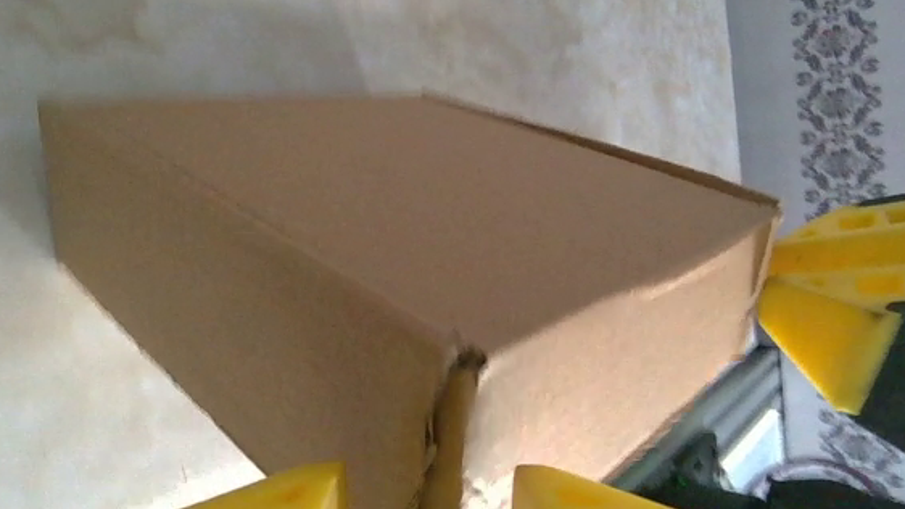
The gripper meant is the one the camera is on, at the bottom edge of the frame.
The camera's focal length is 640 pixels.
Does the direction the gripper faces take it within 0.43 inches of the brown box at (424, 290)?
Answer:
Nope
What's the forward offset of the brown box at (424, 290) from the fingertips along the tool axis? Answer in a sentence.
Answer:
Projected onto the approach axis, the distance from the fingertips to the brown box at (424, 290) comes to 2.1 centimeters.
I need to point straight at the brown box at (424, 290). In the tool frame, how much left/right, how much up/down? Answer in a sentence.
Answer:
In gripper coordinates, pointing the fingers straight at the brown box at (424, 290) calls for a shift of 0.1 centimeters left and 2.3 centimeters up.
